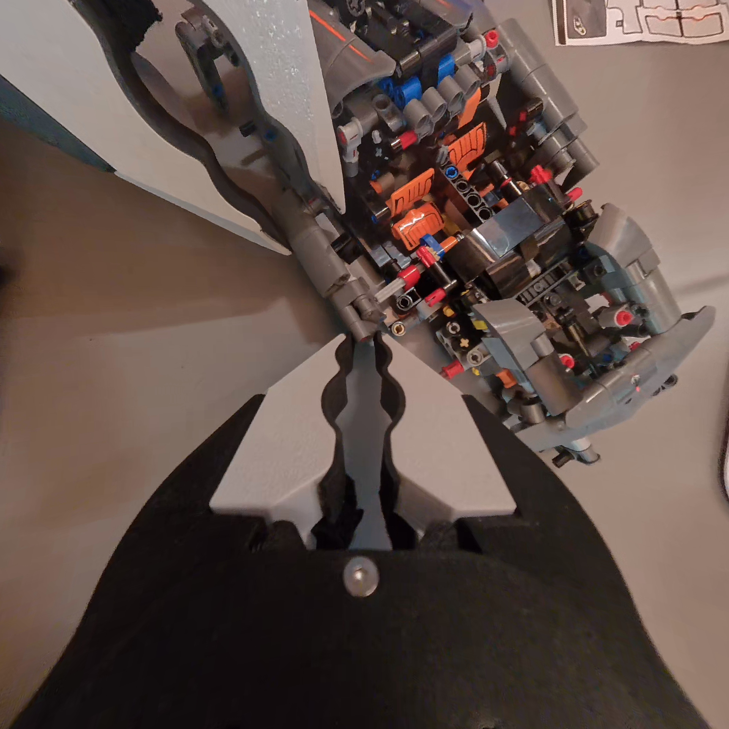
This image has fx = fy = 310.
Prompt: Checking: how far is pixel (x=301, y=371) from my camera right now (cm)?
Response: 10.4 centimeters.

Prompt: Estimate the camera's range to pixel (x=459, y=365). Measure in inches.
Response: 5.6 inches.

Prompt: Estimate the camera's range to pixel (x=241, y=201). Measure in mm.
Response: 116 millimeters.

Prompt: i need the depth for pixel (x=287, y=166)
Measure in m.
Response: 0.135 meters.

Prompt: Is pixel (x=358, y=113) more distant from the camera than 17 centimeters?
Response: No.

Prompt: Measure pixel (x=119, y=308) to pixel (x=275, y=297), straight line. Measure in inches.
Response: 3.1 inches.

